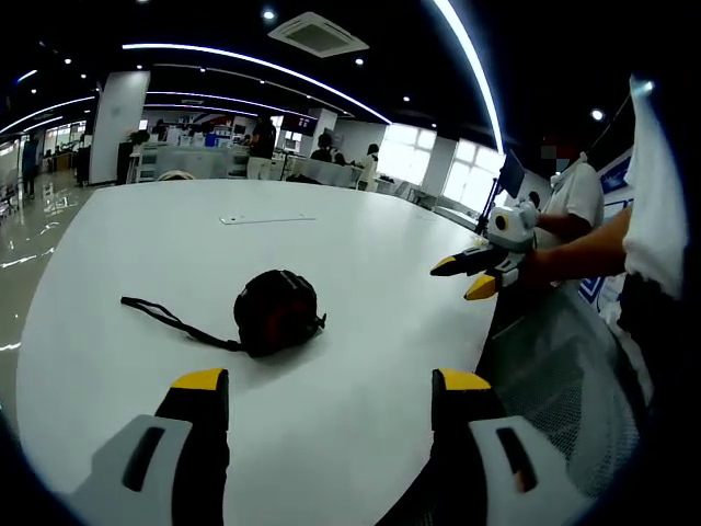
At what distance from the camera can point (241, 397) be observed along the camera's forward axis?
17.4 centimetres

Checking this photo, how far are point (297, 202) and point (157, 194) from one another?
21.20 inches

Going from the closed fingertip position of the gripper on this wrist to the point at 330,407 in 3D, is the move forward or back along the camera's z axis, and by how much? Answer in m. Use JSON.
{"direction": "forward", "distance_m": 0.078}

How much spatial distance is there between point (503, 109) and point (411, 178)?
339.5 cm

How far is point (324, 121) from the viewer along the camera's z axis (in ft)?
20.493

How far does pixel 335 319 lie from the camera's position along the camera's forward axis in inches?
12.42

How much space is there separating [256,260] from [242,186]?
649mm

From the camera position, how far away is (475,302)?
1.604 ft

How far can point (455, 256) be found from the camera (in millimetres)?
331

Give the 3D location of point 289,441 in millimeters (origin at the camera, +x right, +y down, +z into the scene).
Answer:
(-43, 145, 151)

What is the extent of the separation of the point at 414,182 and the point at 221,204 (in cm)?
604.2

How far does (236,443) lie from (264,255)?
1.098ft

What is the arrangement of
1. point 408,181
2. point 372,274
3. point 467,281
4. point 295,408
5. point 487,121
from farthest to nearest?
point 408,181
point 487,121
point 467,281
point 372,274
point 295,408

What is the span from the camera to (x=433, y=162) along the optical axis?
5.364 metres

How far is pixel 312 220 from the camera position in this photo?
27.02 inches

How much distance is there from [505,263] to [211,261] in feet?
1.532

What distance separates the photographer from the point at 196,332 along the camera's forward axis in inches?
8.15

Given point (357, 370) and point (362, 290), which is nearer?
point (357, 370)

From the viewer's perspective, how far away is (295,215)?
0.680m

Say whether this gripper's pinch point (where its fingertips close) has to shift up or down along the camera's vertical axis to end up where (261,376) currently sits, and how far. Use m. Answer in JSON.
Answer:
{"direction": "down", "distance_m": 0.049}

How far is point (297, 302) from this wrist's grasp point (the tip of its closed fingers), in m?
0.113

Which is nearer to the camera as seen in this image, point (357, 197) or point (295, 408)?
point (295, 408)

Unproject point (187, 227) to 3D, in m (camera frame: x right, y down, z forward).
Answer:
(-0.344, -0.092, 0.429)

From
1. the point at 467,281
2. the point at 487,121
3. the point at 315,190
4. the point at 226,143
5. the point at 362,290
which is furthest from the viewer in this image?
the point at 226,143

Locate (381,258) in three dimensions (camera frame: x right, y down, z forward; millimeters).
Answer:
(100, -26, 566)

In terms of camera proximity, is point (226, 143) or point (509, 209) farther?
point (226, 143)

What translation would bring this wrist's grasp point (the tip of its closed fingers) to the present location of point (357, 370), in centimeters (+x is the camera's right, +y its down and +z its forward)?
(1.5, 5.7, 12.7)
